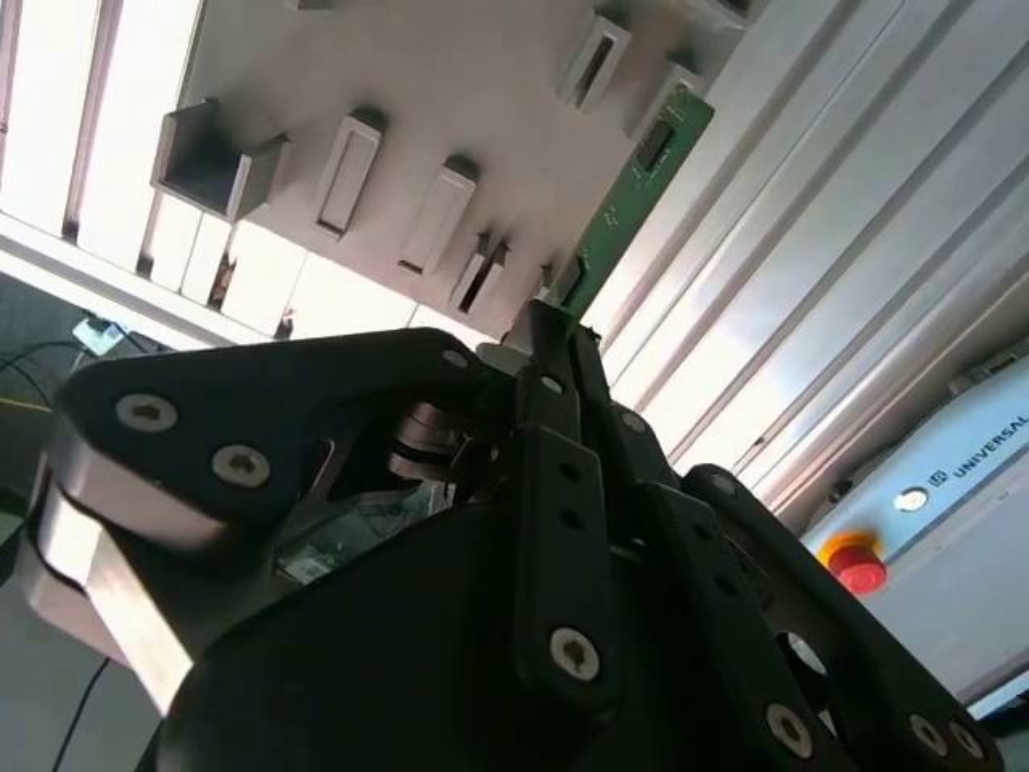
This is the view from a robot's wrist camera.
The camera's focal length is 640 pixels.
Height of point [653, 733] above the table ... 27 centimetres
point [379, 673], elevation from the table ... 28 centimetres
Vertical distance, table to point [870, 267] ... 0 centimetres
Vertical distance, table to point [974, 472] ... 4 centimetres
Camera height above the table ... 31 centimetres
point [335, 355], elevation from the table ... 23 centimetres
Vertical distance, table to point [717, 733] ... 28 centimetres
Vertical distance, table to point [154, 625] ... 27 centimetres
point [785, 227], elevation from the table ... 0 centimetres
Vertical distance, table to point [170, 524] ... 27 centimetres
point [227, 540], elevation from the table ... 27 centimetres
